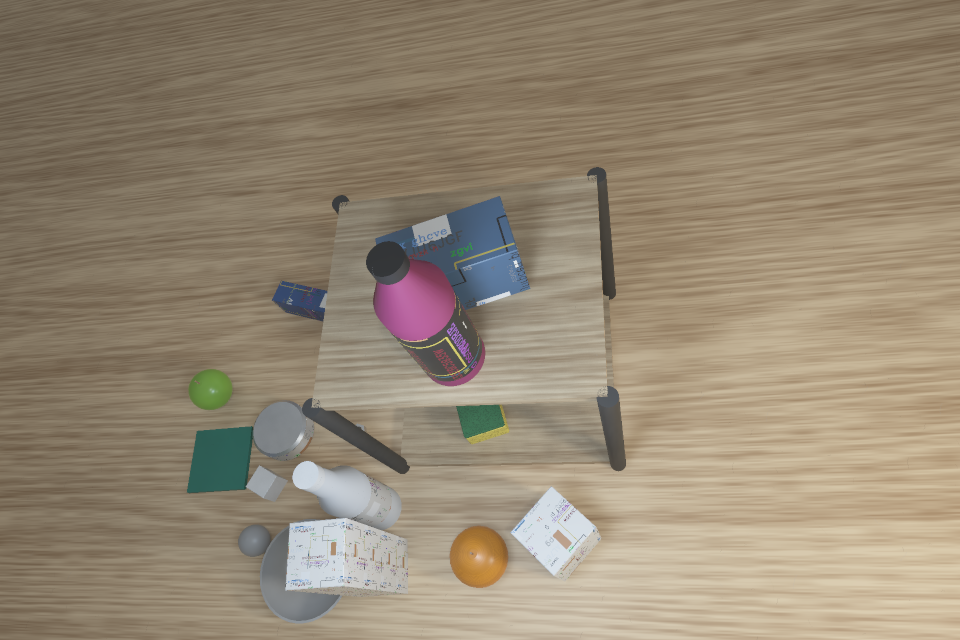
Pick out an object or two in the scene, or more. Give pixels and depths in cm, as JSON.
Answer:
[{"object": "tile", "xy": [221, 460], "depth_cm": 99.4}]

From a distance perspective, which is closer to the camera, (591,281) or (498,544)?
(591,281)

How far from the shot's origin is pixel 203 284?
1.149 metres

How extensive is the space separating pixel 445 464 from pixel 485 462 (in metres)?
0.057

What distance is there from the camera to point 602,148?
1.081 meters

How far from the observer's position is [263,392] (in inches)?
40.71

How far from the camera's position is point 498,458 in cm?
89.7

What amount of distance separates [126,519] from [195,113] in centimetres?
79.2

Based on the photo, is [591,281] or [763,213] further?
[763,213]

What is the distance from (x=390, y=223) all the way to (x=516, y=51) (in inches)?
24.43

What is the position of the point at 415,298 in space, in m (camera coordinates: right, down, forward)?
(-0.050, -0.017, 0.511)

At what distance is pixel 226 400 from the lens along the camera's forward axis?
40.06 inches

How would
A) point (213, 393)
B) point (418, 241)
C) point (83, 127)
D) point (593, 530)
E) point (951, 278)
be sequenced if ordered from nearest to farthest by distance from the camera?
point (418, 241), point (593, 530), point (951, 278), point (213, 393), point (83, 127)

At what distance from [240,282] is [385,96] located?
436 mm

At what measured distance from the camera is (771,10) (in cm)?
112.0

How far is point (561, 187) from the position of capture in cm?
71.9

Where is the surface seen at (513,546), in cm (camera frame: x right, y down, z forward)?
(4.3, 29.3, 85.8)

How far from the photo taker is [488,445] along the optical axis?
90.7 centimetres
